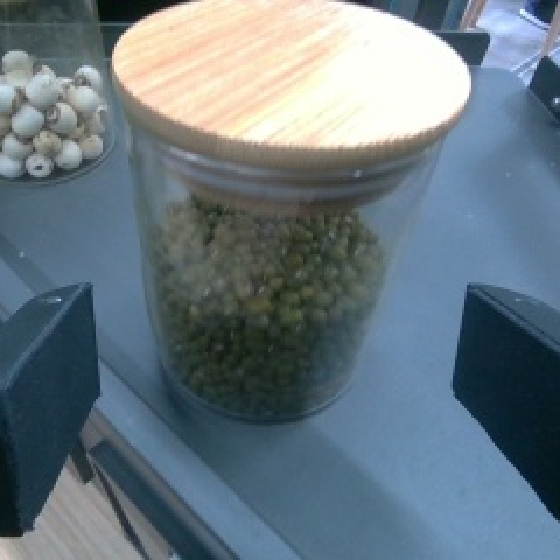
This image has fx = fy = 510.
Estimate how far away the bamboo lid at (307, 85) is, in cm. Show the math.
Real span ≈ 6.6 cm
Opposite edges: (117, 85), (470, 85)
Span in the image = 470 − 117 = 353 px
Depth = focal length × real span ÷ span in the image = 510 × 6.6 ÷ 353 = 9.5 cm
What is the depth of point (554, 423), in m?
0.071
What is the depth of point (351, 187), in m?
0.090
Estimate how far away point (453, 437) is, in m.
0.146
